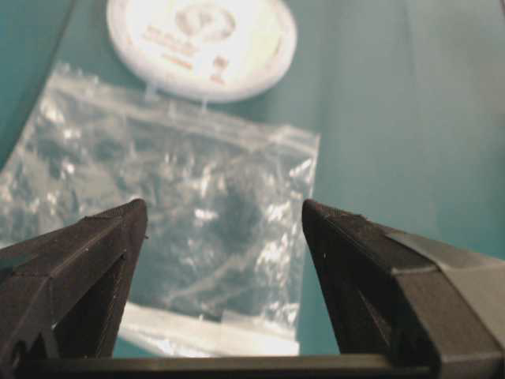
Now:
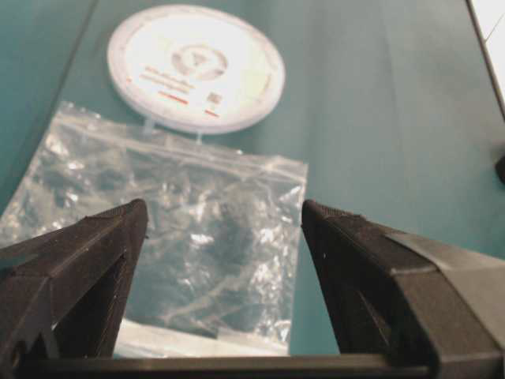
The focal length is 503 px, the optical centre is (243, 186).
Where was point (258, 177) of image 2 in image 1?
[266, 149]
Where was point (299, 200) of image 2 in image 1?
[310, 174]
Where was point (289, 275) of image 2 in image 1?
[298, 255]
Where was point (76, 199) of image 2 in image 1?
[72, 170]
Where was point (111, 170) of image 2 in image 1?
[110, 139]
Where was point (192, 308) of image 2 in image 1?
[195, 289]
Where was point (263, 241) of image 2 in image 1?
[270, 218]
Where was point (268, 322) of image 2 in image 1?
[275, 306]
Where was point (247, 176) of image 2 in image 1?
[254, 148]
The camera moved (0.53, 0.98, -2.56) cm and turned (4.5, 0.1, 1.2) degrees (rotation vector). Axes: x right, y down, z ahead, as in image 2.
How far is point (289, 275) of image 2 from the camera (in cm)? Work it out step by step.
In image 1: (298, 255)
Lens distortion: small
With the camera's turn undone = (298, 255) rotated by (-4.5, -0.1, -1.2) degrees = (300, 295)
Disparity in y = 295 − 275 = 20 px
Pixels from centre = 295 − 186 = 109 px
Depth = (focal length × move down − pixels from centre × move ahead) / disparity = (503 × 0.98 − 109 × (-2.56)) / 20 = (492.94 − (-279.04)) / 20 = 771.98 / 20 = 38.6 cm
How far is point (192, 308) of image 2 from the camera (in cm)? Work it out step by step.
In image 1: (195, 289)
Lens distortion: small
With the camera's turn undone = (195, 289) rotated by (-4.5, -0.1, -1.2) degrees = (196, 332)
Disparity in y = 332 − 308 = 24 px
Pixels from centre = 332 − 186 = 146 px
Depth = (focal length × move down − pixels from centre × move ahead) / disparity = (503 × 0.98 − 146 × (-2.56)) / 24 = (492.94 − (-373.76)) / 24 = 866.7 / 24 = 36.1 cm
